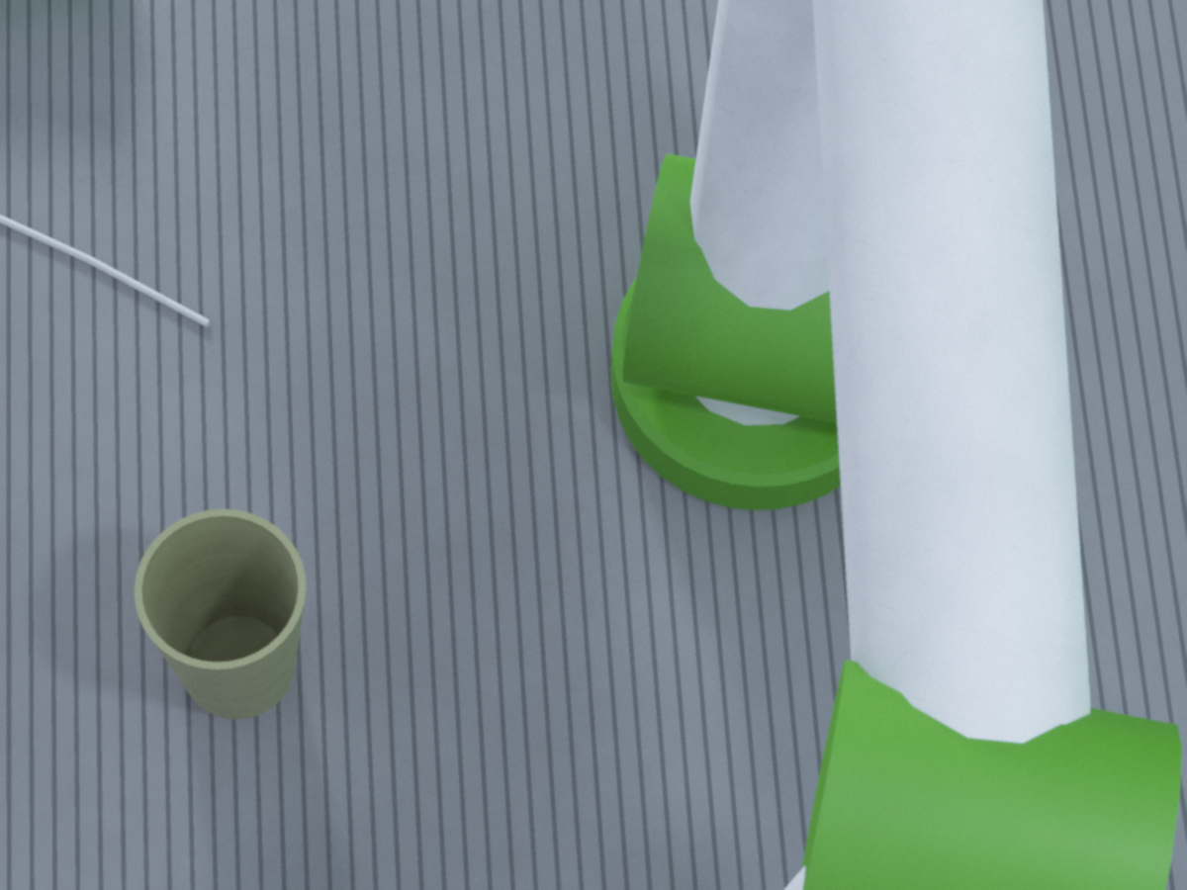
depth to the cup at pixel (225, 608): 142 cm
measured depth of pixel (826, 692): 142 cm
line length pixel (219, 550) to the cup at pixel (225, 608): 5 cm
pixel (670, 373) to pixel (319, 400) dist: 18 cm
